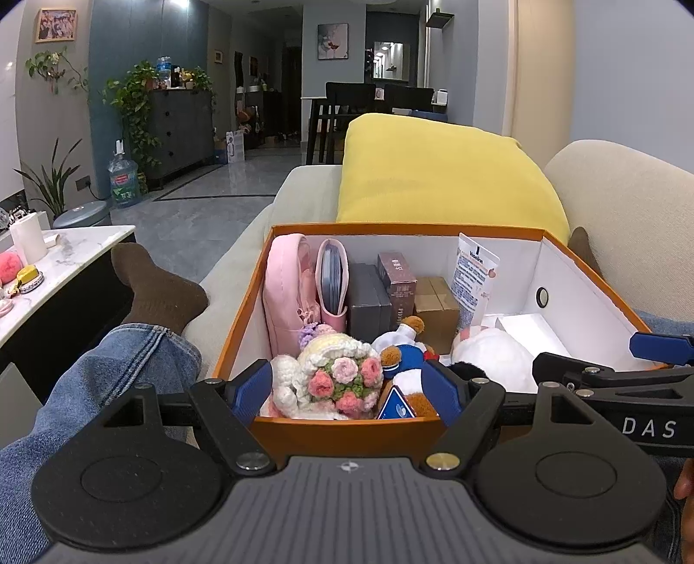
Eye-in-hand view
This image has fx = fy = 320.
Pretend the robot grabs the pink card case at 331,277 and brings it to the yellow cushion at 442,173. Does the gripper carry it left or right in the frame?
A) right
B) left
-> A
How far should the crochet flower bouquet at 342,382 move left/right, up/down and forward/back, in the camera's frame, to reach where the yellow cushion at 442,173 is?
A) 154 millimeters right / 245 millimeters down / 284 millimeters forward
B) 154 millimeters left / 245 millimeters down / 284 millimeters forward
C) 154 millimeters right / 245 millimeters up / 284 millimeters forward
D) 154 millimeters left / 245 millimeters up / 284 millimeters forward
-> C
The yellow cushion at 442,173 is the target. Does the pink card case at 331,277 need to go farther from the camera or closer to it to reach it? Select one.
A) farther
B) closer
-> A
With respect to the crochet flower bouquet, where is the brown carton at 438,303 in depth from the camera: farther or closer?
A) closer
B) farther
-> B
Quick check: is the pink card case at 331,277 more than 10 millimeters wide?
A) No
B) Yes
-> B
Judging by the photo, is the pink pouch more to the left or more to the right than the yellow cushion at 442,173?
A) left
B) right
-> A
The pink card case at 331,277 is the destination. Which way should the brown carton at 438,303 be pushed: left or right?
A) left
B) right
-> A
